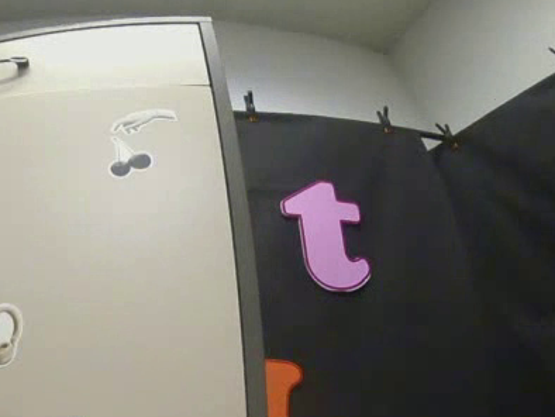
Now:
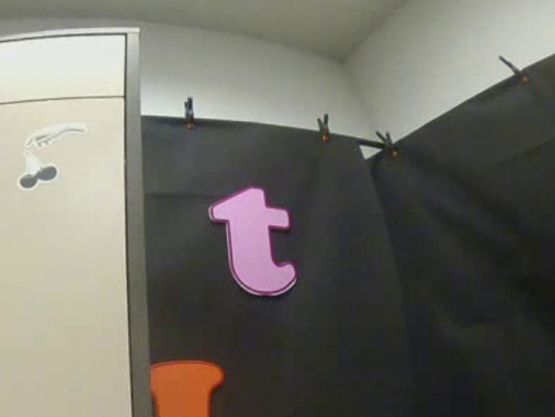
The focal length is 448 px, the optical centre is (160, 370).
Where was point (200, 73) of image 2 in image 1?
[252, 67]
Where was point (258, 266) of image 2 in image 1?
[332, 262]
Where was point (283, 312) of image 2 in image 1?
[359, 308]
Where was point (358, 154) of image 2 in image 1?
[420, 146]
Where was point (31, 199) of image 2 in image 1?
[123, 188]
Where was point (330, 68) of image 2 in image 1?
[376, 61]
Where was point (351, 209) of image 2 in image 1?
[419, 202]
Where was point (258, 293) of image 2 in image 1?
[334, 289]
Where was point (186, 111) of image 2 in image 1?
[247, 105]
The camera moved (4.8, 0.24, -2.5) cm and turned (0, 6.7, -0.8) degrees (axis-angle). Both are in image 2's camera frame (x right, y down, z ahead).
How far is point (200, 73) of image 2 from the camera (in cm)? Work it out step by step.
In image 1: (252, 67)
Lens distortion: too large to triangulate
Estimated depth ≈ 144.1 cm
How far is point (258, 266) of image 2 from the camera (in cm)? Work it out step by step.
In image 1: (332, 262)
Lens distortion: too large to triangulate
Estimated depth ≈ 91.4 cm
